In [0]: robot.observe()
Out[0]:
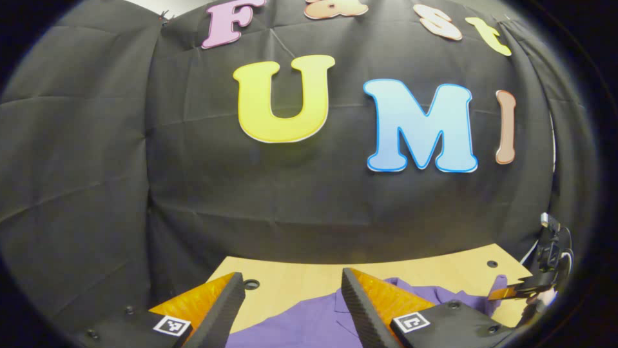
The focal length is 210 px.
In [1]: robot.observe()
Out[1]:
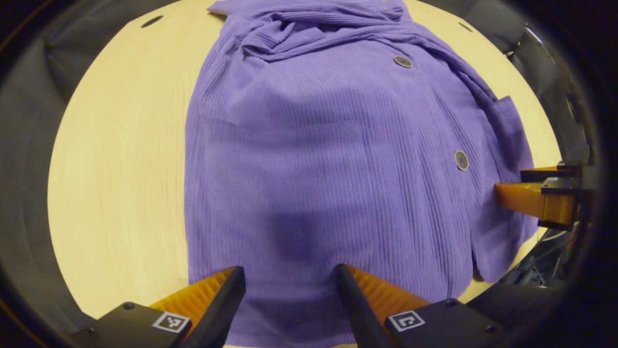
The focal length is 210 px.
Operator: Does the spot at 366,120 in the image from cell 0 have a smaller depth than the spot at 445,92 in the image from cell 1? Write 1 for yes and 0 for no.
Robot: 0
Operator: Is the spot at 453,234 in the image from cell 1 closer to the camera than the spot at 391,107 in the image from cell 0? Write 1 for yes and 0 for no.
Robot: 1
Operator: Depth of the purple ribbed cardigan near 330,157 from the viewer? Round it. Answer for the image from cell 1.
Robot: approximately 0.15 m
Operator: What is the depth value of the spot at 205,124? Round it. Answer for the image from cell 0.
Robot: approximately 0.72 m
